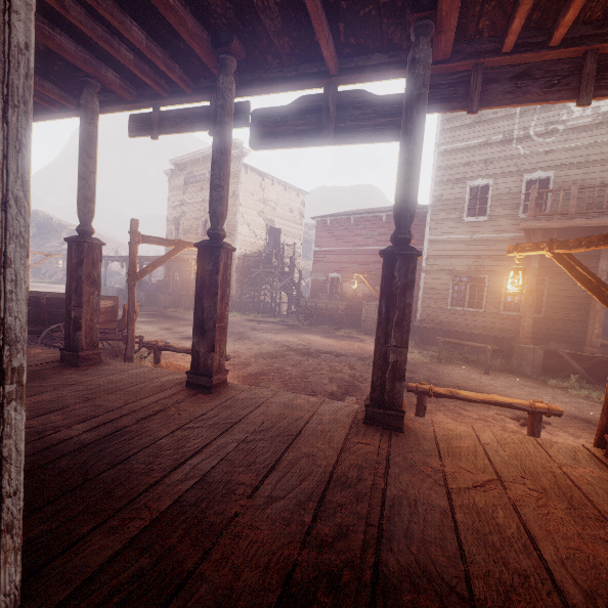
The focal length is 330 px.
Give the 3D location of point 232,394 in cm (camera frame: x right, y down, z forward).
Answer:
(-80, 101, 360)

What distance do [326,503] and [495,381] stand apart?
935 centimetres

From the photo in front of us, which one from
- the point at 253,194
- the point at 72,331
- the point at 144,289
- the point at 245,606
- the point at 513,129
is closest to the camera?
the point at 245,606

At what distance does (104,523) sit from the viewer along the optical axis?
1542 millimetres

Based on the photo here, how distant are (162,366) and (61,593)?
17.6ft

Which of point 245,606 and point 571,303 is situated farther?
point 571,303

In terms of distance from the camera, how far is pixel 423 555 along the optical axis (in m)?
1.57

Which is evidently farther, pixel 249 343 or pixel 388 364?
pixel 249 343

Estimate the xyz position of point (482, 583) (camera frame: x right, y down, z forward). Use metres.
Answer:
(0.78, 1.22, 1.43)

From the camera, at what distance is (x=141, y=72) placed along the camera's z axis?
395 centimetres

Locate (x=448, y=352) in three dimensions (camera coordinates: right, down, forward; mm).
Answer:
(5774, 1961, 13250)

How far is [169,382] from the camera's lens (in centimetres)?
380

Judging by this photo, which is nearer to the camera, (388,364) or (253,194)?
(388,364)

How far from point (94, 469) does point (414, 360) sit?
11.0 m

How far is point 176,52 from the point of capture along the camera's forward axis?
151 inches

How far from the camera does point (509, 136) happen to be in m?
13.6

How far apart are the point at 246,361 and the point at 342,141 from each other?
684 centimetres

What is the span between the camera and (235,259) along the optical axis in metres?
24.8

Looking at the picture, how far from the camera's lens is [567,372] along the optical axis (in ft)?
33.4

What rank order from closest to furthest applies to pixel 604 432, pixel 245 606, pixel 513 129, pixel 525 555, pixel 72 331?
pixel 245 606, pixel 525 555, pixel 604 432, pixel 72 331, pixel 513 129

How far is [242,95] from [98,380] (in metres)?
3.90

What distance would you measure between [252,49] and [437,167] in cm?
1377

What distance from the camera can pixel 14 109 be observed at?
100cm
